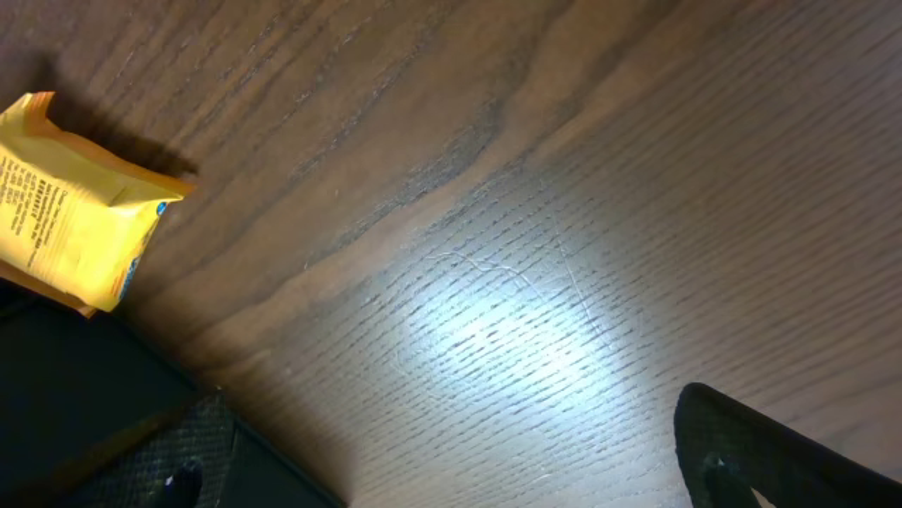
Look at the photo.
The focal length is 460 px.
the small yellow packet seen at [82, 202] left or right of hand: Left.
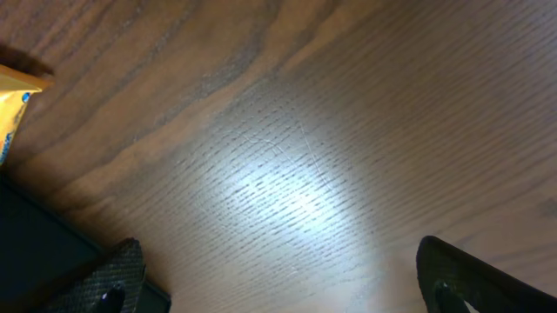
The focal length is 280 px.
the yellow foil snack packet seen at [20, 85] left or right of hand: Left.
